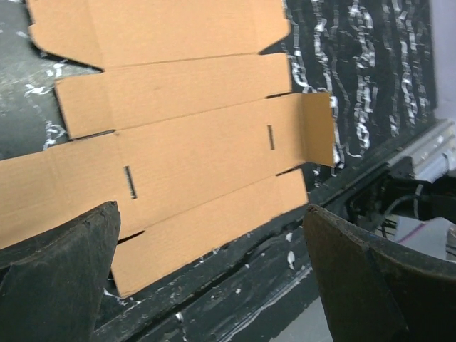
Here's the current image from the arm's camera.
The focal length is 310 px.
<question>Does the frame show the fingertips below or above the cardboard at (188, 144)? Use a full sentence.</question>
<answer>In the frame, the fingertips are below the cardboard at (188, 144).</answer>
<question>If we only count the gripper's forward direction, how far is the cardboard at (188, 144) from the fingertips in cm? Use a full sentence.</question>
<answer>The forward offset of the cardboard at (188, 144) from the gripper's fingertips along the approach axis is 13.4 centimeters.</answer>
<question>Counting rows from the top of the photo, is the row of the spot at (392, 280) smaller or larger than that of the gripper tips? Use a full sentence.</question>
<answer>The row number is larger for the spot at (392, 280).</answer>
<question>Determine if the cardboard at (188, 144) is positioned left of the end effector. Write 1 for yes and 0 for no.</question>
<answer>1</answer>
